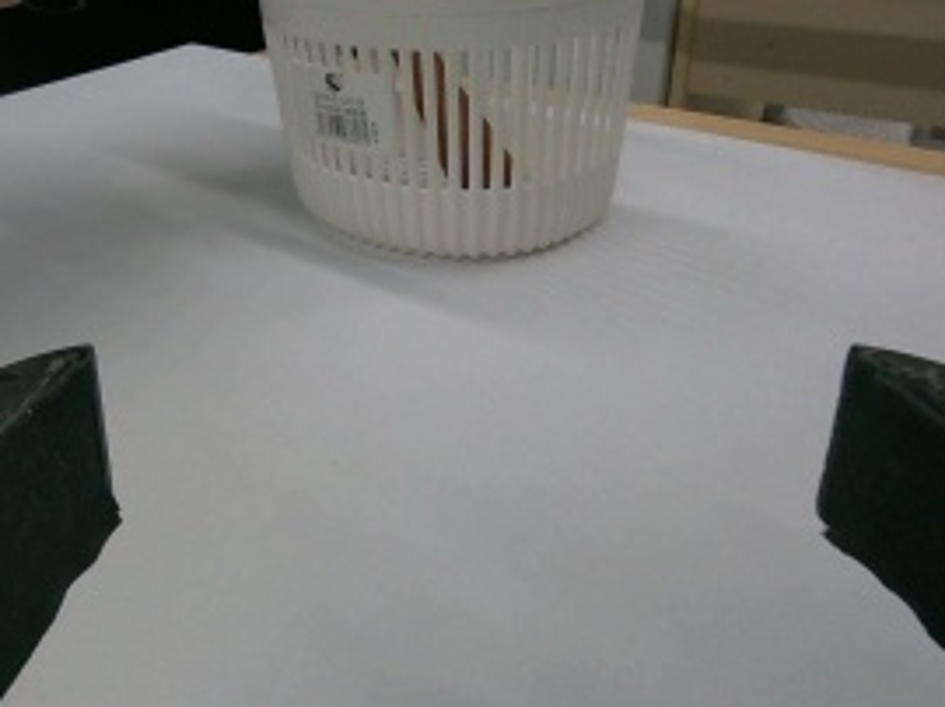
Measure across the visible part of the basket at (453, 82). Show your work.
Actual span ≈ 13.7 cm
Edges: (280, 110), (626, 93)
Span in pixels = sqrt((626 - 280)^2 + (110 - 93)^2) = 346 px
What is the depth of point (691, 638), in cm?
15.9
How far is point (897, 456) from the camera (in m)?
0.08
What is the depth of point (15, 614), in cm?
7.0
